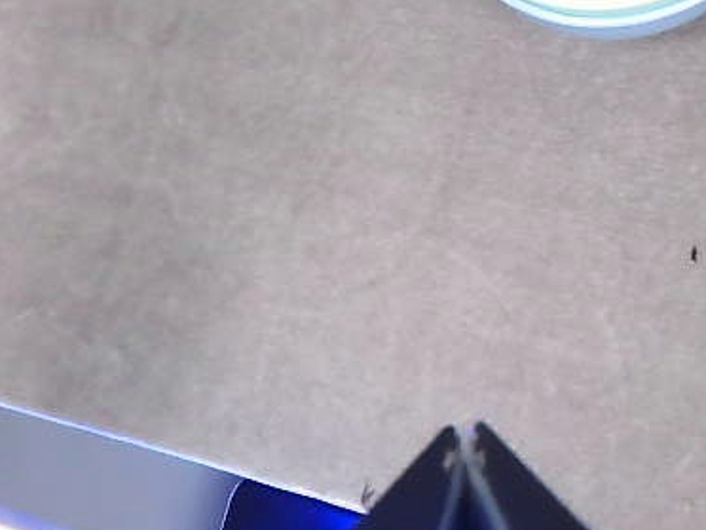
Estimate how far point <632, 276> lies from point <21, 29> in the physical scene. (Unit: cm) Round it. Just the number.
33
How far are point <632, 103> and point <86, 392> from each other, in cm? Round it. Just the number.
28
How far is point <515, 37> from where the picture was taken, in cm? Round it. Just the number.
36
Find the distance between point <443, 19> and the camera. (Unit: cm) Round it. Just the number.
38
